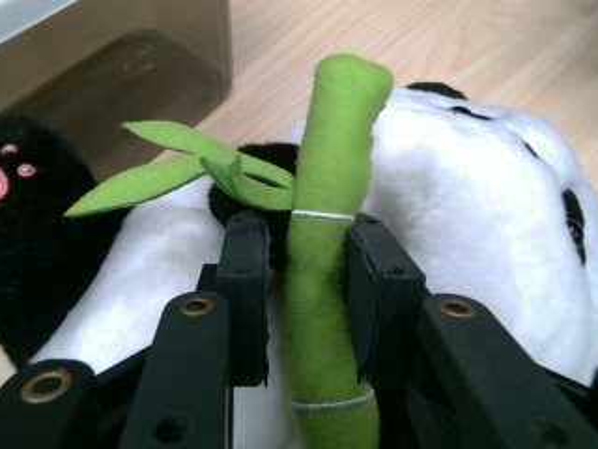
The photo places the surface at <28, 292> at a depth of 10.2 cm.
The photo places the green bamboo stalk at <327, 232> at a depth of 10.7 cm.
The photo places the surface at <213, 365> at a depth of 5.6 cm.
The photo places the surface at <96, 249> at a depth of 12.1 cm.
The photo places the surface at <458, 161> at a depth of 12.4 cm.
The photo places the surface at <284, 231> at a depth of 11.8 cm.
